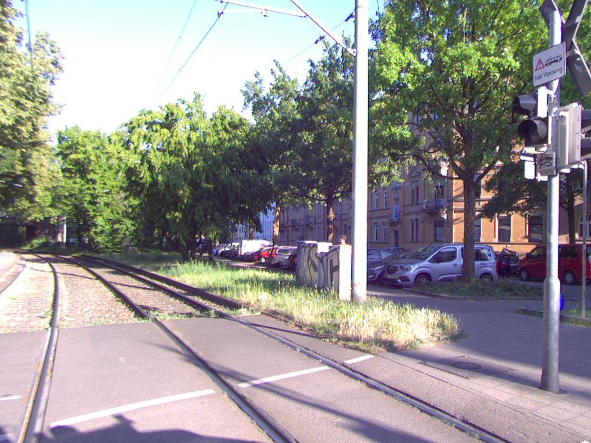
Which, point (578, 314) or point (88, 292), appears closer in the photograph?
point (578, 314)

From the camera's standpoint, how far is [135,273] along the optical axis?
2571 centimetres

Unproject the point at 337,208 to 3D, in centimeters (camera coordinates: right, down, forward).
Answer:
(598, -171, 6900)

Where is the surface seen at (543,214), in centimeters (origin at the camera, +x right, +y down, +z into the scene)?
(1998, -56, 3838)

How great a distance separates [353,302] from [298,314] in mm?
1231

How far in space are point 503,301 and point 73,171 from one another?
53.8 meters

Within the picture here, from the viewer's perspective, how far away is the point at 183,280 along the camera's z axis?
18.6 metres

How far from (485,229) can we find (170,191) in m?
27.3

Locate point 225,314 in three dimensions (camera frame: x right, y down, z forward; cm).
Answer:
(-143, 188, 1033)

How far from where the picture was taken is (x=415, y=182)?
4802 cm

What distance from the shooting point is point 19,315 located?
1157cm

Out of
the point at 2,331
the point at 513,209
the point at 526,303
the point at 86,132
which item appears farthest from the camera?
the point at 86,132

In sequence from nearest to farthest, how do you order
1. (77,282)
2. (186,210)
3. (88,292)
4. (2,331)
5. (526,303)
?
(2,331)
(526,303)
(88,292)
(77,282)
(186,210)

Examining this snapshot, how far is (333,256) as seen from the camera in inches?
446

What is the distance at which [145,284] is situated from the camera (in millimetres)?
19481

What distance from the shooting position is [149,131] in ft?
91.5

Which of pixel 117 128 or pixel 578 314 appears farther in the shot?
pixel 117 128

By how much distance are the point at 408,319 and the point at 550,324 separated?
315 centimetres

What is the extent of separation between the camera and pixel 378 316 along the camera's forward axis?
7.65 m

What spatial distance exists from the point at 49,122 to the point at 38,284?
1020 inches

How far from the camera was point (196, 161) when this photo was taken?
27.4m

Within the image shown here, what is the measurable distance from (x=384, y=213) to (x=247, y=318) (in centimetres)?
4633
